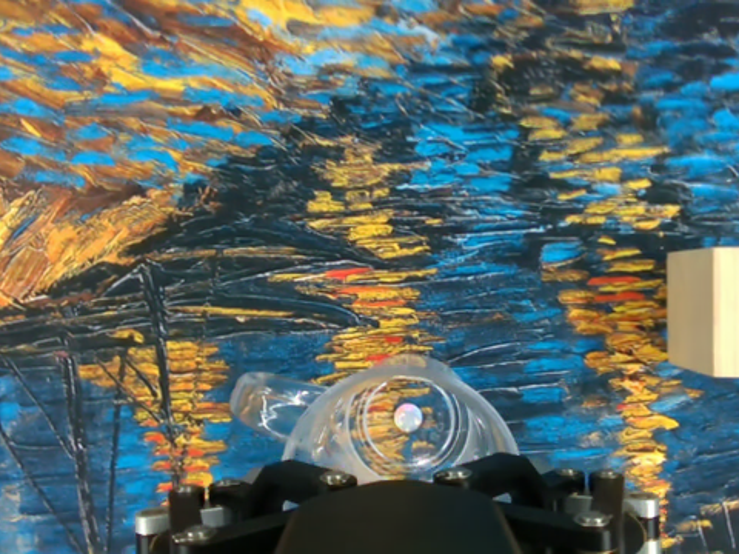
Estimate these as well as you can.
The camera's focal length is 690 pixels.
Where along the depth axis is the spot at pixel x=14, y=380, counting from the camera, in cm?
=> Approximately 39.9 cm
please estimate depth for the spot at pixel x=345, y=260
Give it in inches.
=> Approximately 15.2 in
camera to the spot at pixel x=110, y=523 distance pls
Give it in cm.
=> Approximately 39.3 cm
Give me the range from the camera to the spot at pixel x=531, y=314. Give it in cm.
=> Approximately 37.9 cm
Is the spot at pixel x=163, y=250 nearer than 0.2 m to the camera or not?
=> No
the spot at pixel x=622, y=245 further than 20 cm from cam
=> Yes
